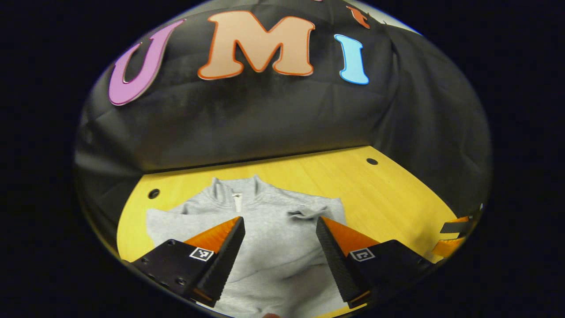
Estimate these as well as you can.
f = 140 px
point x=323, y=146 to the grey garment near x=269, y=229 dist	15.5 inches.
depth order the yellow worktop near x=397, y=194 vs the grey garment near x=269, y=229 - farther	The yellow worktop.
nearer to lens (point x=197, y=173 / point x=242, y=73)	Point x=242, y=73.
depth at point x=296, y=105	16.3 inches.
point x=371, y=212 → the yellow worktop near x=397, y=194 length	5.7 inches.
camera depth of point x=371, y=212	10.8 inches.
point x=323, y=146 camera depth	20.4 inches.
